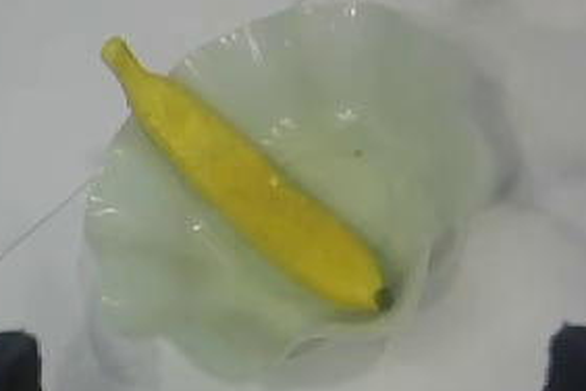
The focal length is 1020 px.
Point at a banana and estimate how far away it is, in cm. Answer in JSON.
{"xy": [279, 219], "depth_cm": 51.8}
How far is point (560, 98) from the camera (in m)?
0.540
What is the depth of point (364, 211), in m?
0.540
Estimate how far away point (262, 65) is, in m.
0.583
